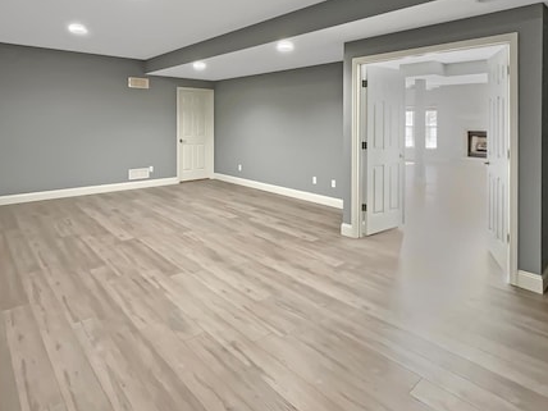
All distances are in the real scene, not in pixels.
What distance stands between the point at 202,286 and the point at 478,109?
11188 millimetres

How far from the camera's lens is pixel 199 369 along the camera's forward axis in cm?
213

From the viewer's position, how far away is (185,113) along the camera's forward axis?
8039 mm

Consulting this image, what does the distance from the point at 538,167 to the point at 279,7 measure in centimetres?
286

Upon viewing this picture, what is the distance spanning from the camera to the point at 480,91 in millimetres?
10851

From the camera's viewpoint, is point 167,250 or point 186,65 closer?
point 167,250

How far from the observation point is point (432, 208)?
5972mm

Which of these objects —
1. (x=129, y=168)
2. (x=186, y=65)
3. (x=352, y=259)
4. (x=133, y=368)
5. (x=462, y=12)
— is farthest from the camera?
(x=129, y=168)

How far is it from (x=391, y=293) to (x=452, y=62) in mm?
6492

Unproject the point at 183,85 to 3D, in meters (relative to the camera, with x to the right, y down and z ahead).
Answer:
(-2.01, -2.71, 7.86)

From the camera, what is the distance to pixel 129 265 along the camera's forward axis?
11.7ft

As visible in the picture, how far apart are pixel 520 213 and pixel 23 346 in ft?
12.3

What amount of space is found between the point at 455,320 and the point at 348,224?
2.00m

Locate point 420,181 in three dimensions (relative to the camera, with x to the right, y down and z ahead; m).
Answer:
(3.53, -0.62, 8.55)

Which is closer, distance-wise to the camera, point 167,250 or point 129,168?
point 167,250

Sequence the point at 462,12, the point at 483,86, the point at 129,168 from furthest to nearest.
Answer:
the point at 483,86, the point at 129,168, the point at 462,12

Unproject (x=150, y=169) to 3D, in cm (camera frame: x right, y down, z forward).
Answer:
(-261, -80, 769)

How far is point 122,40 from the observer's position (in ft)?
17.5

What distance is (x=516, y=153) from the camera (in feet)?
9.66

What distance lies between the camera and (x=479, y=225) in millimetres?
4854

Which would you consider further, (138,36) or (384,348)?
(138,36)

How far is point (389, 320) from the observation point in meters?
2.61

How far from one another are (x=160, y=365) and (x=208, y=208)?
3.88 meters
